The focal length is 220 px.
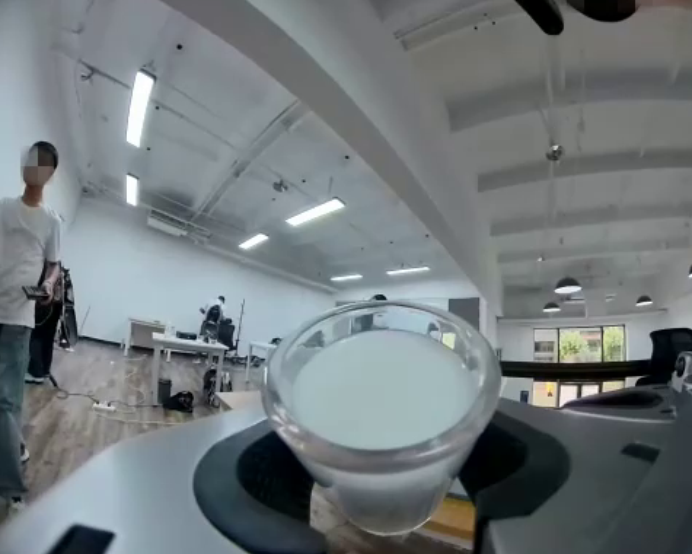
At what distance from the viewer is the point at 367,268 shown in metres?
7.818

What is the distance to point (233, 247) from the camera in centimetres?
602.0

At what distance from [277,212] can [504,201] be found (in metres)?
5.031

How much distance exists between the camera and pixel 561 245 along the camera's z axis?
14.026 feet

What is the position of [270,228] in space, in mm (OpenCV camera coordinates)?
(-2117, -1355, 6087)

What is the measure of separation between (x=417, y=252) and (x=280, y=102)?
17.695ft

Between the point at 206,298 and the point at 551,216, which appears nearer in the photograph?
the point at 551,216

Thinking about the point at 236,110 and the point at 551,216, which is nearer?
the point at 236,110

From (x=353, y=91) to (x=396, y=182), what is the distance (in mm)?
713

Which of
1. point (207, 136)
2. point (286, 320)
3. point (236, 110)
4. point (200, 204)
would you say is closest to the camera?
point (236, 110)

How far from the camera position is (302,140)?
3.064 meters

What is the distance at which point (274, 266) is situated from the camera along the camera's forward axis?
6.791 meters

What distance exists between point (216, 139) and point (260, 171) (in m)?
1.012

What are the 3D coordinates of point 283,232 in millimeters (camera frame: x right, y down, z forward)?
(-1794, -1264, 6277)

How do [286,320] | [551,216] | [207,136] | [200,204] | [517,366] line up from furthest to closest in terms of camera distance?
1. [286,320]
2. [200,204]
3. [551,216]
4. [207,136]
5. [517,366]

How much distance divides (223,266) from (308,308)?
3.027 metres

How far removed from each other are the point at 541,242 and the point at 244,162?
6940 mm

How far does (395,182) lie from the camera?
1524 millimetres

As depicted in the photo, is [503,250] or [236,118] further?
[503,250]

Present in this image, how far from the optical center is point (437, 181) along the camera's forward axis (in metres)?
1.806

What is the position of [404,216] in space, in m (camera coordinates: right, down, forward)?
(1.283, -1.381, 4.765)

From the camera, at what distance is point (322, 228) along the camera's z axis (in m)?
5.799

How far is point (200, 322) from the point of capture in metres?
5.343
